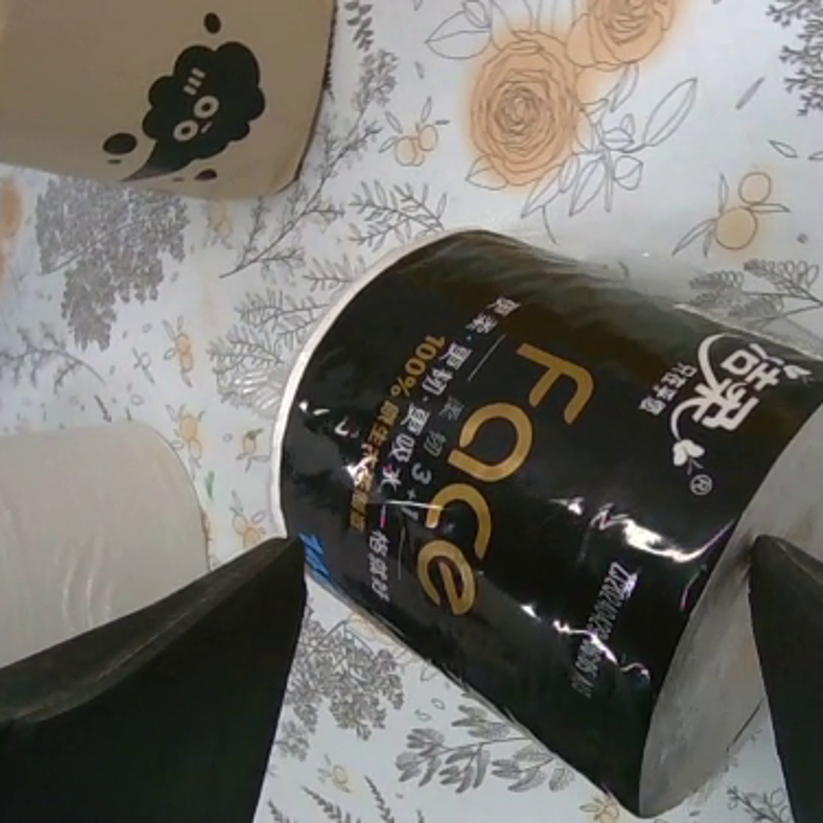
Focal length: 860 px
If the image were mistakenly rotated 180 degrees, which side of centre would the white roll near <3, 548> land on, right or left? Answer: right
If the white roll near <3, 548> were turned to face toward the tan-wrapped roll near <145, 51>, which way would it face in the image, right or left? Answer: right
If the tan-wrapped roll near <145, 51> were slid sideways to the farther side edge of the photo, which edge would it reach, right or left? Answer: right
